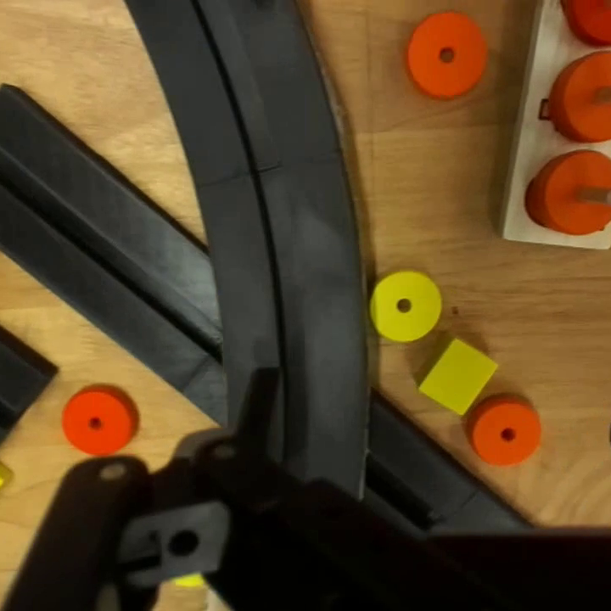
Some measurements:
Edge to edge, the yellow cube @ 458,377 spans 2.9 cm.
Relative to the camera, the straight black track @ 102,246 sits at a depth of 31.2 cm.
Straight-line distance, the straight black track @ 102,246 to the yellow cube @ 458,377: 19.1 cm.
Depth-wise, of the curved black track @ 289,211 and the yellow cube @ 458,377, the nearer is the curved black track.
